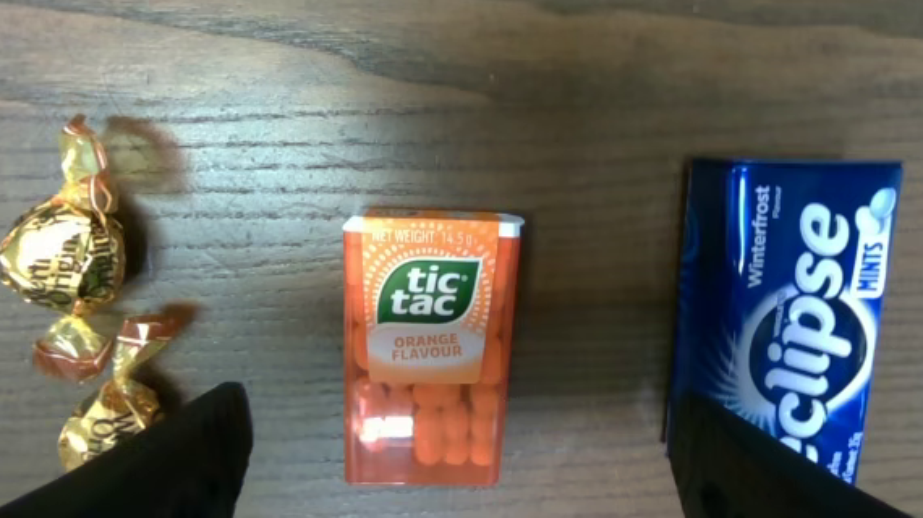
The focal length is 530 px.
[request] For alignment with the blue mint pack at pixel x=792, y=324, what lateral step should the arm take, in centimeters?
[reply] 6.9 cm right.
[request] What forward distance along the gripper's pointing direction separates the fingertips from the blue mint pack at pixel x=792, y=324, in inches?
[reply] About 0.8 in.
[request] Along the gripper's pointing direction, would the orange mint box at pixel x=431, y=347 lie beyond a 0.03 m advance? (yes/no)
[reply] No.
